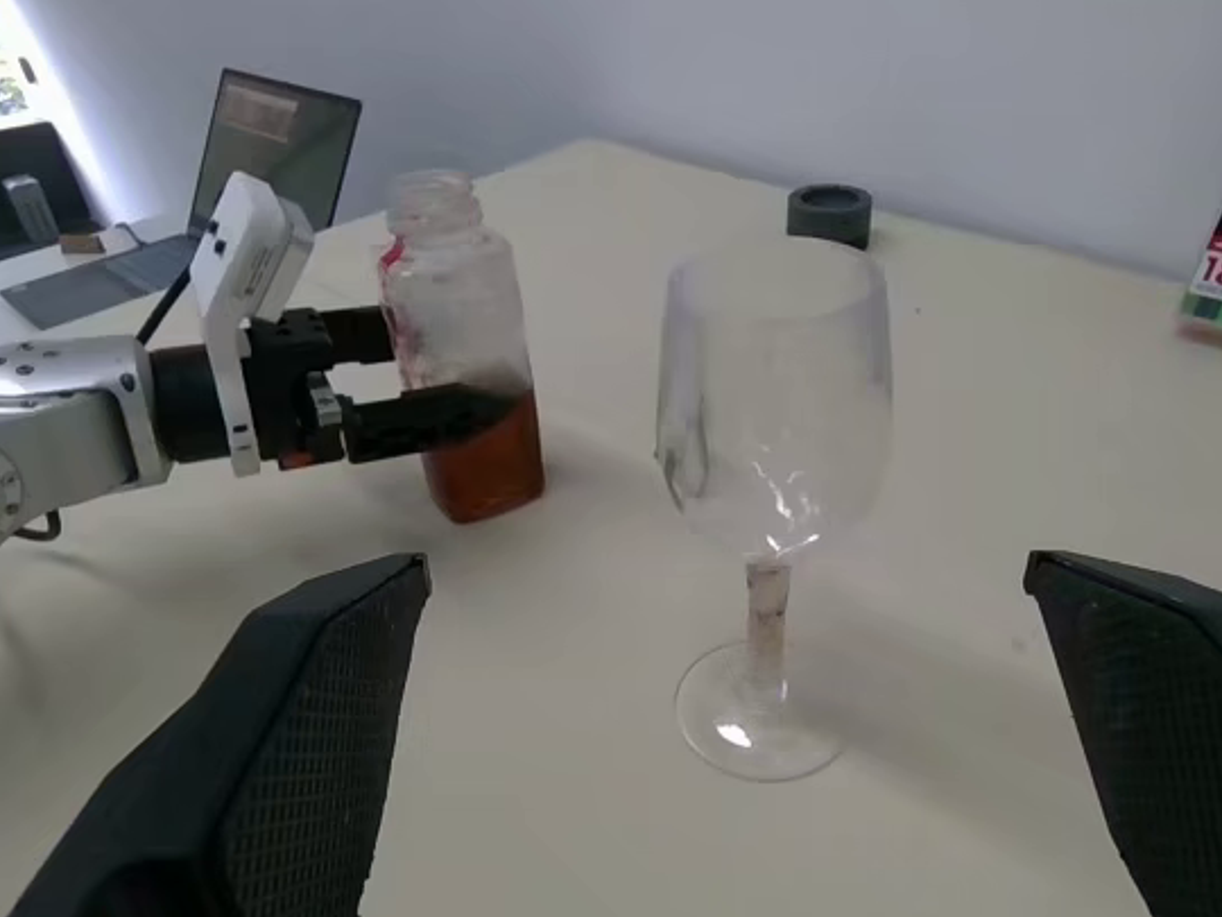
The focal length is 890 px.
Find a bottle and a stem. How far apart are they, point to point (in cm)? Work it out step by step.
Bottle: at (446, 270), depth ≈ 35.2 cm
Stem: at (768, 578), depth ≈ 28.3 cm
Offset in the image plane ≈ 16.5 cm
Depth offset = 35.2 - 28.3 = 6.9 cm
Total distance = √(offset in the image plane² + depth offset²) = √(16.5² + 6.9²) = 17.9 cm
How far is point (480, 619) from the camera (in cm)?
37.5
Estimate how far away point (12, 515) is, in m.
0.311
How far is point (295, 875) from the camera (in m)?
0.066
